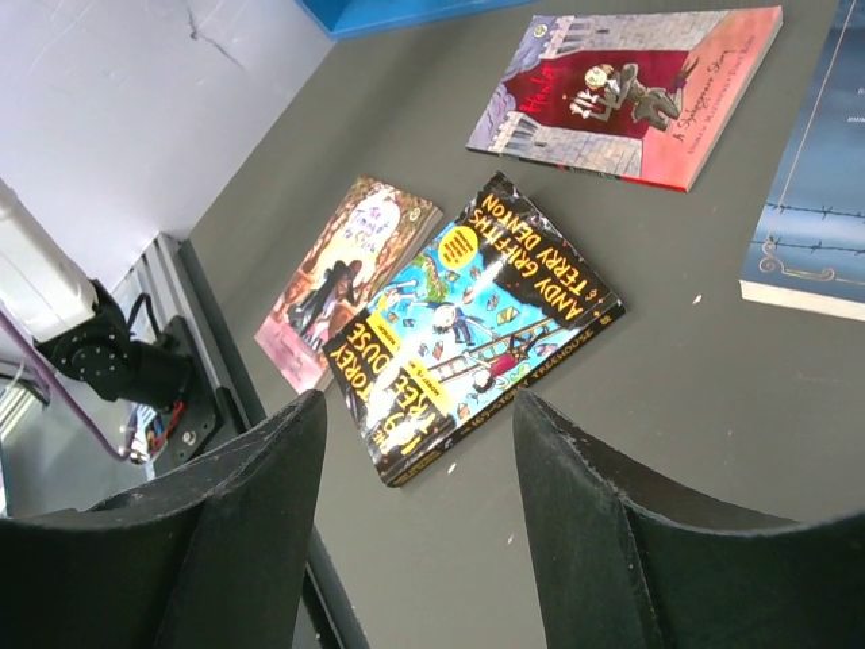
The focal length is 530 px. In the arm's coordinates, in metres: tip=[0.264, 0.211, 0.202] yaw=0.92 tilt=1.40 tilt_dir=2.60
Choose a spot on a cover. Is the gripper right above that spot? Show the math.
Cover: at (500, 298)
Going straight down, the gripper lands at: (611, 502)
Error right in the picture ≈ -0.046 m
Error up in the picture ≈ 0.132 m
Picture right, in the arm's axes = (cos(yaw), sin(yaw)) = (cos(0.92), sin(0.92)) = (0.606, 0.796)
Picture up, in the arm's axes = (-sin(yaw), cos(yaw)) = (-0.796, 0.606)
Move = error right × picture right + error up × picture up = -0.046 × (0.606, 0.796) + 0.132 × (-0.796, 0.606) = (-0.133, 0.043) m
Target = tip + move = (0.264, 0.211) + (-0.133, 0.043) = (0.131, 0.254) m
Length of the move = √((-0.133)² + 0.043²) = 0.140 m
Lined up (within 0.02 m)? 0.140 ≥ 0.02, so no
